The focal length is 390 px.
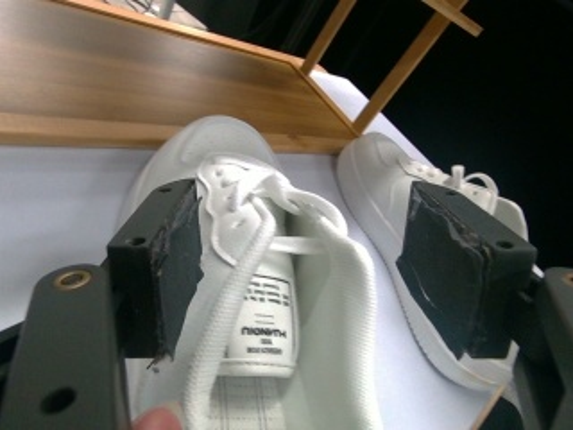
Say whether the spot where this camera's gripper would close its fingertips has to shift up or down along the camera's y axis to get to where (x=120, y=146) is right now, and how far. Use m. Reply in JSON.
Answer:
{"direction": "up", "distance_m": 0.047}

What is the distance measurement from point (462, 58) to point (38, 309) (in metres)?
1.359

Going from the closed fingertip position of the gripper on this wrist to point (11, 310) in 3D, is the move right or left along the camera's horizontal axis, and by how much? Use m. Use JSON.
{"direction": "left", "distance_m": 0.130}

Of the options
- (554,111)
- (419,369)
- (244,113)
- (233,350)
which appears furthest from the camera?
(554,111)

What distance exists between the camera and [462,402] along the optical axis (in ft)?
0.967

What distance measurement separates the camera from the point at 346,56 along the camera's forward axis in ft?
4.837

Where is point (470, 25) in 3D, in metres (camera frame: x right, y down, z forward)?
(0.198, -0.204, 0.421)

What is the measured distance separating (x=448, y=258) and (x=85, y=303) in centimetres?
7.5

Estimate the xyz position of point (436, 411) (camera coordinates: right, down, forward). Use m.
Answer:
(0.105, 0.138, 0.274)

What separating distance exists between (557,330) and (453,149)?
128.1 cm

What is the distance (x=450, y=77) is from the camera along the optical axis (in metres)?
1.219

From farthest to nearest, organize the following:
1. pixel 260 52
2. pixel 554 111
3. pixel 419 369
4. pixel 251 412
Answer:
pixel 554 111
pixel 260 52
pixel 419 369
pixel 251 412

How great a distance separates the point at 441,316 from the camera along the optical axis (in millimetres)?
93

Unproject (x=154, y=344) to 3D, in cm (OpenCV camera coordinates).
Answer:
(-2.7, 2.7, 8.0)

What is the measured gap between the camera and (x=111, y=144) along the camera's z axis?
0.280 m

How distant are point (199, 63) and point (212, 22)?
1660 mm

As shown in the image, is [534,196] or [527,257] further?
[534,196]

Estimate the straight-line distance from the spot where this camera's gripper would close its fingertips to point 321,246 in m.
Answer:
0.079

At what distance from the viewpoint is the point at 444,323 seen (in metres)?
0.092

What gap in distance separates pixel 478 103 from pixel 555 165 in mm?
277

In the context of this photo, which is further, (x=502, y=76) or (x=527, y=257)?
(x=502, y=76)

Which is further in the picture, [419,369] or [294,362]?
[419,369]

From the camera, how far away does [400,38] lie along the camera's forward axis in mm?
1339

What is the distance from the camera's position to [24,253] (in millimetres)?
196

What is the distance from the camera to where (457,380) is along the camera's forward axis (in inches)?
11.75

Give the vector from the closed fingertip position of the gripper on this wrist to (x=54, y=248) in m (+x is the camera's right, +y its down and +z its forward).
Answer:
(-0.128, 0.022, 0.099)

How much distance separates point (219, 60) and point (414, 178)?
0.931 ft
